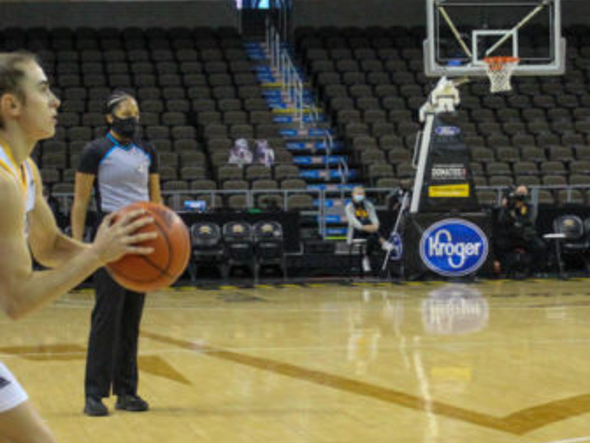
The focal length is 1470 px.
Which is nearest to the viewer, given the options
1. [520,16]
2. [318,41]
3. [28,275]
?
[28,275]

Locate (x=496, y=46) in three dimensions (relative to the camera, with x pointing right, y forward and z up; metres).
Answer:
(3.34, 24.31, 2.90)

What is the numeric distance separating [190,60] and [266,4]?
178 inches

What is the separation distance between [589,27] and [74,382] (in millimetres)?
23209

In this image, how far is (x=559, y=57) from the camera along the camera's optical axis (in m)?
24.4

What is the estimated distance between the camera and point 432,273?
69.6 ft

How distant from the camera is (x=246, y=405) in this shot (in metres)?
8.74

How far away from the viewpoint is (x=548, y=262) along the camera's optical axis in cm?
2240

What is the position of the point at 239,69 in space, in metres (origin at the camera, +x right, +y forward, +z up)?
(-1.06, 28.50, 2.94)

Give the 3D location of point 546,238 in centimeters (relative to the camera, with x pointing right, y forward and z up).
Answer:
(383, 2216, -25)

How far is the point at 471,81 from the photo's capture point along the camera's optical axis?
27841 mm

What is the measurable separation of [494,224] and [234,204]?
425cm

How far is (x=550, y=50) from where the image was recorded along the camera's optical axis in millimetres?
24864

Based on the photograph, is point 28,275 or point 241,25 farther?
point 241,25

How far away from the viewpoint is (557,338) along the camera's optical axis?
1240 centimetres

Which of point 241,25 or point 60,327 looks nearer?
point 60,327

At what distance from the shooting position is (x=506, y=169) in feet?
81.3

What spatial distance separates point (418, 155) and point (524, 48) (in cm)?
413

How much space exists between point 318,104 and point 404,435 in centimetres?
2118

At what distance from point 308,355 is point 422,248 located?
9860 mm

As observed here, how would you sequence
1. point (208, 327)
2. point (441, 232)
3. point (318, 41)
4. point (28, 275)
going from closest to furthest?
point (28, 275), point (208, 327), point (441, 232), point (318, 41)

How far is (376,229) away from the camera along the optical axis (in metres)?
21.4

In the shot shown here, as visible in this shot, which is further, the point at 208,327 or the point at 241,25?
the point at 241,25
